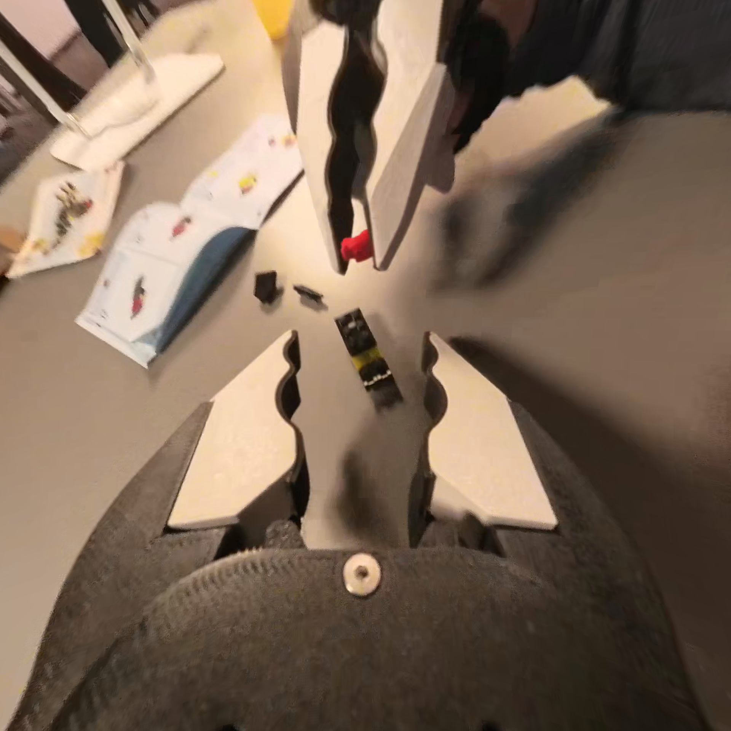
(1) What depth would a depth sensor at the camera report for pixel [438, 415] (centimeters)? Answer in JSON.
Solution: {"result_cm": 10.3}
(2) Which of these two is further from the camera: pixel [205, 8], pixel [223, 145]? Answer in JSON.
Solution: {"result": "pixel [205, 8]"}
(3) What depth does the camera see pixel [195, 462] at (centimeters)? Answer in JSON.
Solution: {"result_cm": 7.3}
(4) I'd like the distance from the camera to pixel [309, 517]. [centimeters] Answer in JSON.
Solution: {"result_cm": 14.8}
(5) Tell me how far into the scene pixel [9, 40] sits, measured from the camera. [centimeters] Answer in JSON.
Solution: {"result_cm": 161.7}
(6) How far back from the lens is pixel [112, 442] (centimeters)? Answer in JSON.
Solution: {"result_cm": 19.3}
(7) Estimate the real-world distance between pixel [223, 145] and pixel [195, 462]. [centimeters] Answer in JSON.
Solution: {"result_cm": 36.4}
